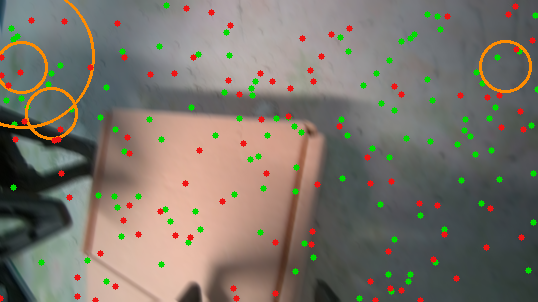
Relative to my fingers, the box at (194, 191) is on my left.
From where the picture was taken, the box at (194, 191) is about 4.3 inches away.
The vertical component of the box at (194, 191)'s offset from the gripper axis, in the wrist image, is 1.3 inches up.
